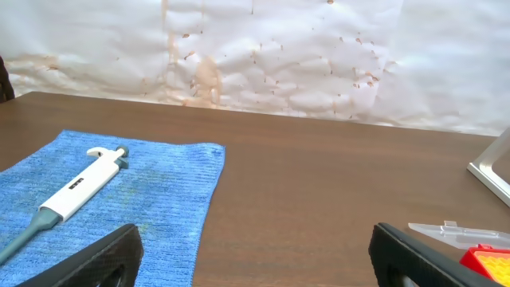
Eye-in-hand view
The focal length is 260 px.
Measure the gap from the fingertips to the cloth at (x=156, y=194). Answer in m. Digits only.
0.279
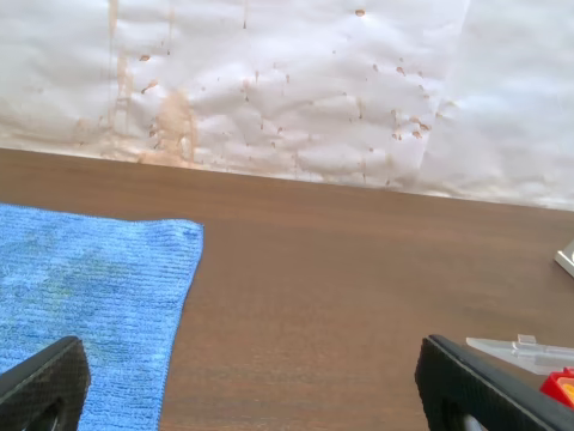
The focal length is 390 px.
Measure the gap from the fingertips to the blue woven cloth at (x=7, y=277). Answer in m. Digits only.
0.335
